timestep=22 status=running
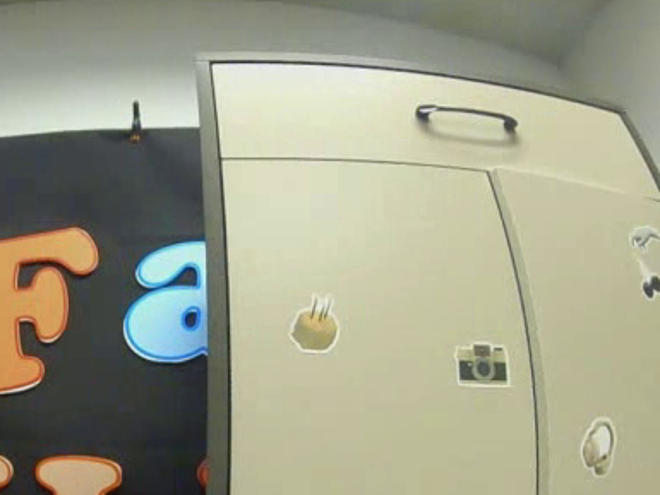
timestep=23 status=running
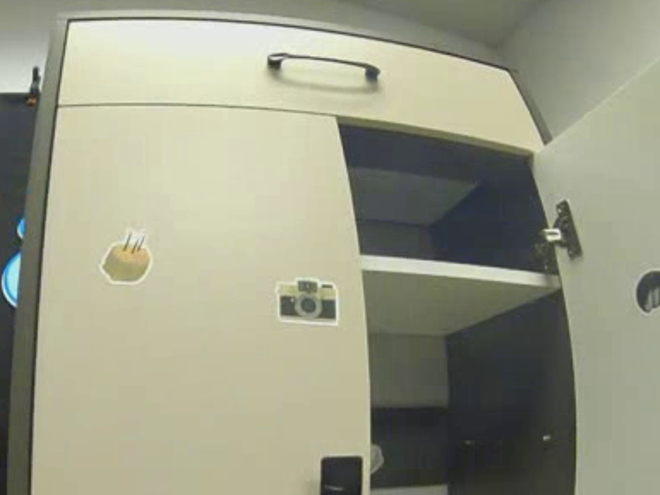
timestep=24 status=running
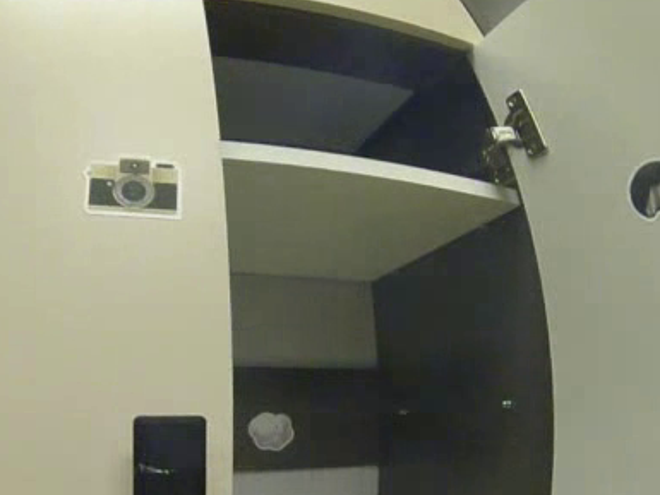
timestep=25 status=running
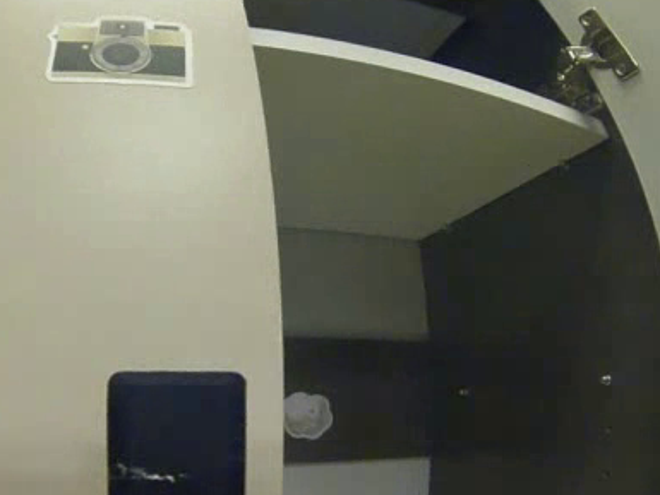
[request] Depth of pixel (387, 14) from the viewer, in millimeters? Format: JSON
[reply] {"answer_mm": 448}
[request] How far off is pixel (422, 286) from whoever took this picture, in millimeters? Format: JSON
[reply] {"answer_mm": 557}
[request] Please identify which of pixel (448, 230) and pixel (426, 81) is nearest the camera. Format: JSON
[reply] {"answer": "pixel (426, 81)"}
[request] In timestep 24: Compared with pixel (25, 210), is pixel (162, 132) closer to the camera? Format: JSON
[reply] {"answer": false}
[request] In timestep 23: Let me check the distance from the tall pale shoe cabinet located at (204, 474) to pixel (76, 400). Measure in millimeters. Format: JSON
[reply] {"answer_mm": 113}
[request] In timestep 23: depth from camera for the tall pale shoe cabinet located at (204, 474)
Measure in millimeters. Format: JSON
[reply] {"answer_mm": 347}
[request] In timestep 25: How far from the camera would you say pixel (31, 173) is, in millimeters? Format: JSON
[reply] {"answer_mm": 148}
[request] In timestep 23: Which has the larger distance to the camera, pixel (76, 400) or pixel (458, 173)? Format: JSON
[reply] {"answer": "pixel (458, 173)"}
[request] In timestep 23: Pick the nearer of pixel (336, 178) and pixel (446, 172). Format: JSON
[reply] {"answer": "pixel (336, 178)"}
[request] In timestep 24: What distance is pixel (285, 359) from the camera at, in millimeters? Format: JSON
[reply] {"answer_mm": 595}
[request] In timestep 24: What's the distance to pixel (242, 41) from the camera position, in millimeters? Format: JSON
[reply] {"answer_mm": 451}
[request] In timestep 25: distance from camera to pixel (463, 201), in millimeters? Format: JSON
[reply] {"answer_mm": 462}
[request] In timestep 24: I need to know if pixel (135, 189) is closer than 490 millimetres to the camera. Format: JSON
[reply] {"answer": true}
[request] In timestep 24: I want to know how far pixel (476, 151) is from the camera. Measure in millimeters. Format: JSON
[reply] {"answer_mm": 481}
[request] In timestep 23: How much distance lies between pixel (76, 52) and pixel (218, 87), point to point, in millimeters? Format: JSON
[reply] {"answer_mm": 151}
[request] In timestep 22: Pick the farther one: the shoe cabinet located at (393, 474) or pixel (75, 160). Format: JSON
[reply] {"answer": "pixel (75, 160)"}
